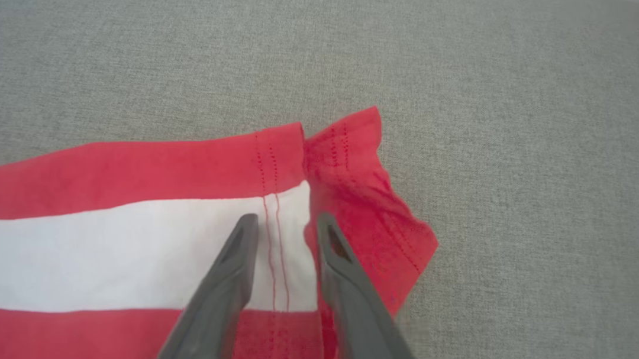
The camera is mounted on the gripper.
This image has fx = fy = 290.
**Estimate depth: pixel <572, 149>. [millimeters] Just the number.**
185

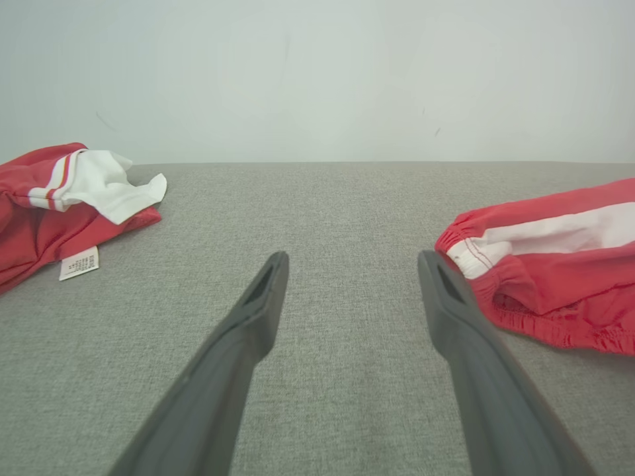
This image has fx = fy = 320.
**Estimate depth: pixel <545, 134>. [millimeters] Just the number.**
601

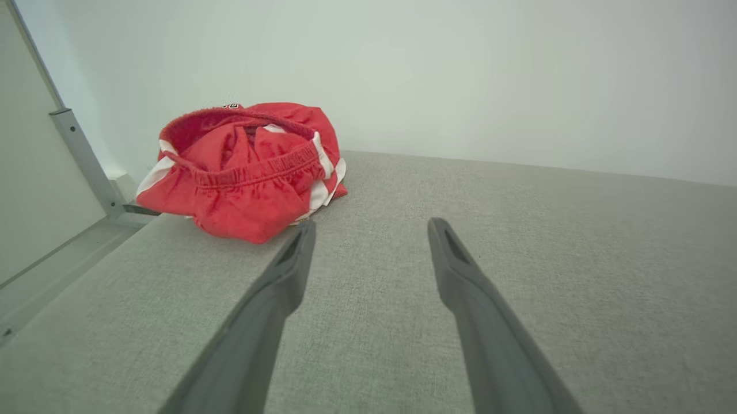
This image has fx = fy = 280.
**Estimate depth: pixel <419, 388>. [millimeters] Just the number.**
175

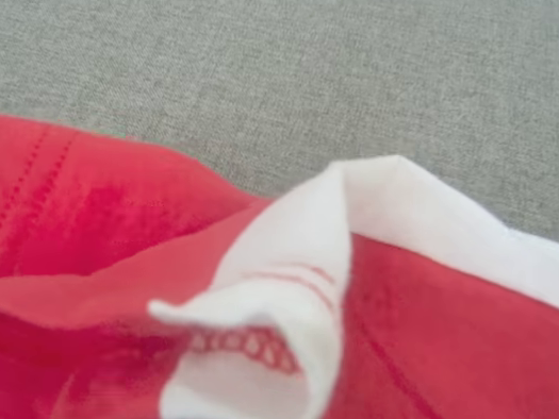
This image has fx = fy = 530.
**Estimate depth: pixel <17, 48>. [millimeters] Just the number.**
186

